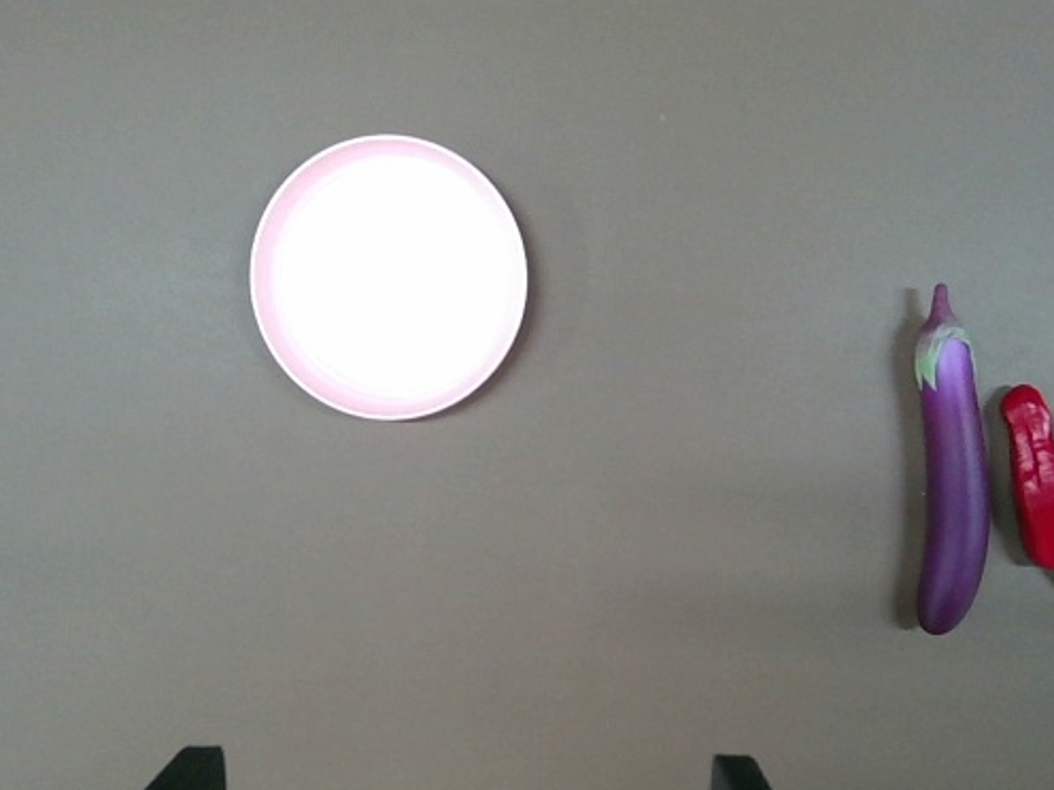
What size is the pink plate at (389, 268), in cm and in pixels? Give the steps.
Real size ≈ 19.8 cm
Edge pixels: (388, 136), (388, 419)
Size in the image = 419 − 136 = 283 px
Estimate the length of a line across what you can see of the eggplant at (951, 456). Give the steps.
Real size ≈ 22.8 cm
Edge pixels: (951, 308), (953, 627)
Size in the image = √((953 − 951)² + (627 − 308)²) = 319 px
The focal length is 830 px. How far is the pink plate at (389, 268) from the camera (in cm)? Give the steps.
Distance from the camera = focal length × real size ÷ size in the image = 830 × 19.8 ÷ 283 = 58.1 cm
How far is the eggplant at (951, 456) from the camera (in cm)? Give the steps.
Distance from the camera = focal length × real size ÷ size in the image = 830 × 22.8 ÷ 319 = 59.3 cm
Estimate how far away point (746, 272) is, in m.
0.598
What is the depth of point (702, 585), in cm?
62.5
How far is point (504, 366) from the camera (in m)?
0.611
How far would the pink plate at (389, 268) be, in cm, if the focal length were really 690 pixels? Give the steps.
Distance from the camera = focal length × real size ÷ size in the image = 690 × 19.8 ÷ 283 = 48.3 cm
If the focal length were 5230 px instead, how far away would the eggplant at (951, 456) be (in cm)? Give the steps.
Distance from the camera = focal length × real size ÷ size in the image = 5230 × 22.8 ÷ 319 = 373.8 cm
